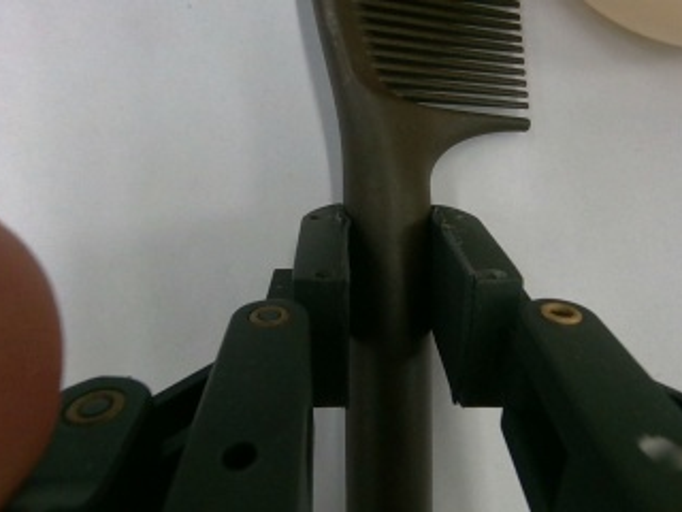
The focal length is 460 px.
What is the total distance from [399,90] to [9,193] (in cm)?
9.4

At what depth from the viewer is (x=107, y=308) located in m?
0.112

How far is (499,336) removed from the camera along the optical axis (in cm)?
7.5

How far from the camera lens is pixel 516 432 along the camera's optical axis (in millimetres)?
73

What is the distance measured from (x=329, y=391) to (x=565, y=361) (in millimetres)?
38

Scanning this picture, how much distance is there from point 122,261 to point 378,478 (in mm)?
76

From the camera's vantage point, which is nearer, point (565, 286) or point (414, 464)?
point (414, 464)

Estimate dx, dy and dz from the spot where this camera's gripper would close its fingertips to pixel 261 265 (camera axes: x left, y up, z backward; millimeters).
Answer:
(31, 4, 0)

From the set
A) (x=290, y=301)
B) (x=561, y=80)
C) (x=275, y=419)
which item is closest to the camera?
(x=275, y=419)

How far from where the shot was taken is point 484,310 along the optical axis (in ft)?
0.240

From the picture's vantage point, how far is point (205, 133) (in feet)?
0.364

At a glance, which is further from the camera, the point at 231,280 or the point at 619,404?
the point at 231,280

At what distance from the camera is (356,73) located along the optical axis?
91mm

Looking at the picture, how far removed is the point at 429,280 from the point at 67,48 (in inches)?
3.92

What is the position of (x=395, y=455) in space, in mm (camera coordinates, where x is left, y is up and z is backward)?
(-11, -40, -92)

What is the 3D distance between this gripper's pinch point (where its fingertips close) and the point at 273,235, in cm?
3.0

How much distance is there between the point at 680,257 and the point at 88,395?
13.2cm

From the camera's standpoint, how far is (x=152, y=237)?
11.2 cm

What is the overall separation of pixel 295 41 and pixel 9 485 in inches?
3.92

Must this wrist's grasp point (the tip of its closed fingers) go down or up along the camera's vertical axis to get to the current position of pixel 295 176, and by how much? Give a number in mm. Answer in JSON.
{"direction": "up", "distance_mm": 26}

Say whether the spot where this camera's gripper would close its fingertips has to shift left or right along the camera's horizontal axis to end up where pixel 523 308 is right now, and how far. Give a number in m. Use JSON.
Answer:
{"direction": "right", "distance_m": 0.017}

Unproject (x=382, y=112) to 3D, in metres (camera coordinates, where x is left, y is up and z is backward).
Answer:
(-0.008, 0.028, -0.091)

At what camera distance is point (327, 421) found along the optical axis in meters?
0.106

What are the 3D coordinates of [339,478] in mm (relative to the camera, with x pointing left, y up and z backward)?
(0, -54, -112)

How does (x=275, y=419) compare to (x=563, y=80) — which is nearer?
(x=275, y=419)

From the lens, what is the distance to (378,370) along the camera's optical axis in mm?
91

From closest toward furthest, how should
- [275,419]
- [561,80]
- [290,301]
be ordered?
[275,419], [290,301], [561,80]
